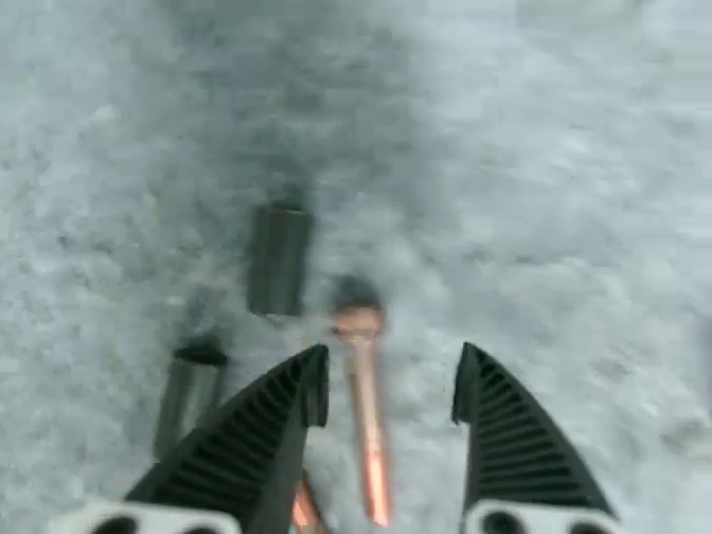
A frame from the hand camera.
<question>Not the pixel distance, the real one: how far is the surface at (679, 265) from the copper bolt located at (366, 423)?</question>
<answer>~11.7 cm.</answer>
<question>So how far is the surface at (422, 471) from the surface at (468, 53)?</question>
<answer>~14.1 cm.</answer>
<question>Depth estimate for the copper bolt located at (366, 423), please.</question>
<answer>~16.7 cm.</answer>
